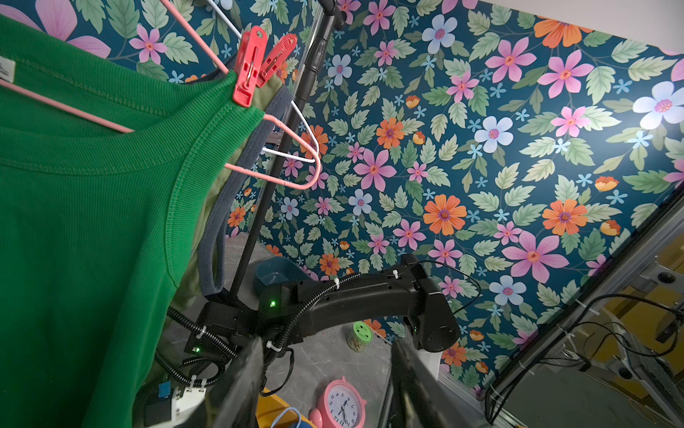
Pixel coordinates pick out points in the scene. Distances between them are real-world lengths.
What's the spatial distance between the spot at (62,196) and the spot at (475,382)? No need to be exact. 107 cm
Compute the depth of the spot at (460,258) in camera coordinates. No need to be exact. 75 cm
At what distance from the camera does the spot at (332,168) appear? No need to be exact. 89 cm
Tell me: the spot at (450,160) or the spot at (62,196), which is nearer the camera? the spot at (62,196)
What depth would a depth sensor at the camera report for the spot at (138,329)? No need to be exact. 22 cm
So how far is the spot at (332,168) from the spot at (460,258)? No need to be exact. 52 cm
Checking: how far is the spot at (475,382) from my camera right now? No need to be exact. 80 cm
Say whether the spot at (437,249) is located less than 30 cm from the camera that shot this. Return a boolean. false
